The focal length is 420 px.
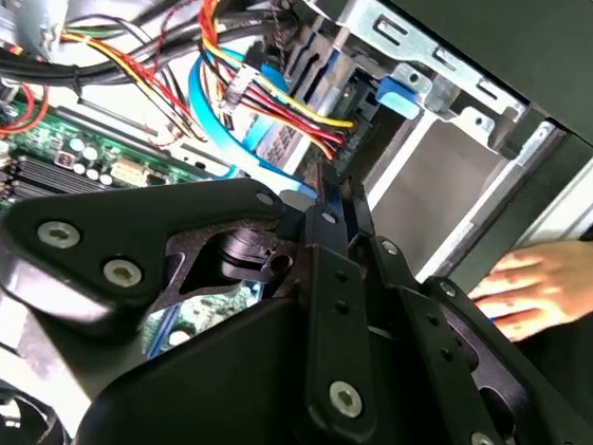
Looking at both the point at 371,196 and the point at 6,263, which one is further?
the point at 371,196

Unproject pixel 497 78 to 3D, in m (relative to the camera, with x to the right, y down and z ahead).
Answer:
(0.072, -0.052, 0.148)

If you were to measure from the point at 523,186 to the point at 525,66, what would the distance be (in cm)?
5.1

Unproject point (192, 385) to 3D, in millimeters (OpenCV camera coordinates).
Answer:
(-16, 25, 64)

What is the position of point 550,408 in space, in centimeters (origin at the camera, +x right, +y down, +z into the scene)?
(5.5, 4.1, 8.8)

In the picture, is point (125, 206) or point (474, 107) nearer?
point (125, 206)

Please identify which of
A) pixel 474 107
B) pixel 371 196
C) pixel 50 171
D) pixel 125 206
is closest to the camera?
pixel 125 206

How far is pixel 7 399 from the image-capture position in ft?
1.106

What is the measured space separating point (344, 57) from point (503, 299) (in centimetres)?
33.5

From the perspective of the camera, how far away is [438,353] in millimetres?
83

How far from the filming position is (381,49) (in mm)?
141

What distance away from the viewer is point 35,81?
0.727 feet

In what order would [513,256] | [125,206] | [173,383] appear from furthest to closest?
[513,256]
[125,206]
[173,383]

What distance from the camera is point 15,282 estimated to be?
0.221ft

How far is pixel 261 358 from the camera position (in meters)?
0.074

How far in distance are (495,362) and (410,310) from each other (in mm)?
28

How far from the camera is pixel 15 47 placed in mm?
224

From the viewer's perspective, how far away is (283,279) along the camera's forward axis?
11.3 centimetres

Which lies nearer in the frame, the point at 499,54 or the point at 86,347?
the point at 86,347

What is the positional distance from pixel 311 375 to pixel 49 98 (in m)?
0.294

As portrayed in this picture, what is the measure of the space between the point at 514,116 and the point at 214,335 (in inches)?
5.80

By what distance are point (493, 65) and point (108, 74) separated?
20.2cm

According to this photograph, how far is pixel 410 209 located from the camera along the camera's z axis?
264 mm
